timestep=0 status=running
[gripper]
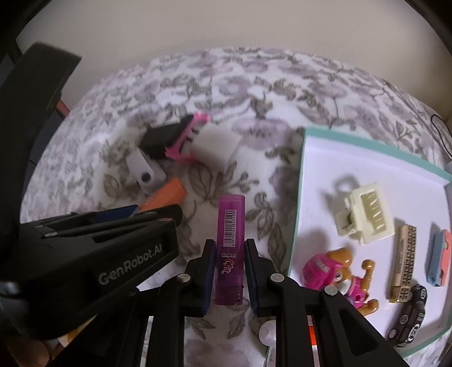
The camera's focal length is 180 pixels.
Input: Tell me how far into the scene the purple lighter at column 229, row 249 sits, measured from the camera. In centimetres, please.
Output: 11.4
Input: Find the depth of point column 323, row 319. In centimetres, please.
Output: 5.1
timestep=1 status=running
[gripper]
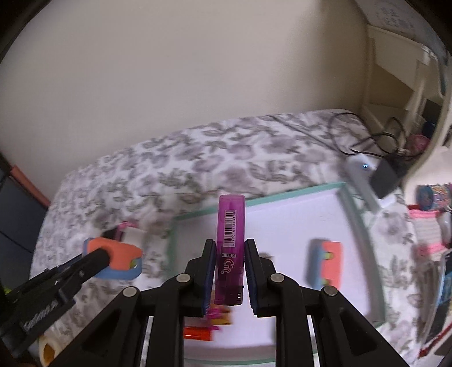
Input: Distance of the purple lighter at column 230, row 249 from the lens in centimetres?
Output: 11.3
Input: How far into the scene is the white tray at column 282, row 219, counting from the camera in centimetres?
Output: 26.1
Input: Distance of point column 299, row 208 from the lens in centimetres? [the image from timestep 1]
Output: 26.4
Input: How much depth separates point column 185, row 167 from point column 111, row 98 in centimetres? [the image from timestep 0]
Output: 17.1
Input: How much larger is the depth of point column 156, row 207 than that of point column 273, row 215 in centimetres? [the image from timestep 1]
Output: 7.4
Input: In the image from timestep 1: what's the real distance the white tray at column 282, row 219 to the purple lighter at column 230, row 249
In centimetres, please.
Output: 17.0
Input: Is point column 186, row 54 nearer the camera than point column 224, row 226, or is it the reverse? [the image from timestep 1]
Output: point column 224, row 226
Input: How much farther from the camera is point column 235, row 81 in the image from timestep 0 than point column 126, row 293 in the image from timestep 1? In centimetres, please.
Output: 20.7
